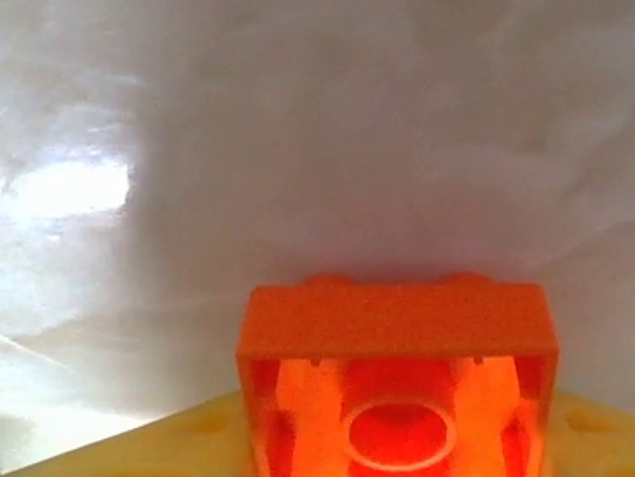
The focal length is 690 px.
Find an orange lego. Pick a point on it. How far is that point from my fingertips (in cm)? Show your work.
Where the fingertips would meet: pixel (399, 422), depth ≈ 9.3 cm
Orange lego: pixel (396, 399), depth ≈ 7.5 cm
Forward = object depth - fingertip depth = 7.5 - 9.3 = -1.8 cm
Right of the fingertips ≈ 0.0 cm
Down from the fingertips ≈ -1.0 cm
Total distance = sqrt(forward^2 + right^2 + down^2) = sqrt((-1.8)^2 + 0.0^2 + (-1.0)^2) = 2.1 cm
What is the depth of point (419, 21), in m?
0.06
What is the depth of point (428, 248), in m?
0.08
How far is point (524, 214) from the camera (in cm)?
7.6
